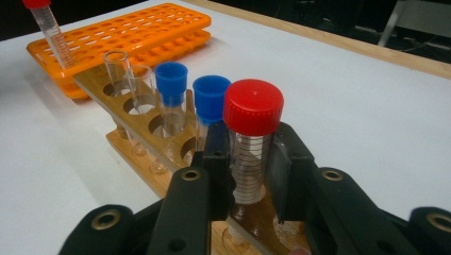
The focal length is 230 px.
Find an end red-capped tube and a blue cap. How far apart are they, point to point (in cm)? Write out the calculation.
End red-capped tube: at (254, 98), depth ≈ 6.7 cm
Blue cap: at (211, 86), depth ≈ 8.4 cm
Difference in the image plane ≈ 1.5 cm
Depth difference = 8.4 − 6.7 = 1.7 cm
Straight-line distance = √(difference in the image plane² + depth difference²) = √(1.5² + 1.7²) = 2.3 cm
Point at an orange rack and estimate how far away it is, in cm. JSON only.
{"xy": [159, 33], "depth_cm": 33.1}
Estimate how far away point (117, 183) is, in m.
0.21
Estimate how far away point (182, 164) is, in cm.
10.5
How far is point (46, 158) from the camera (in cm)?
23.2
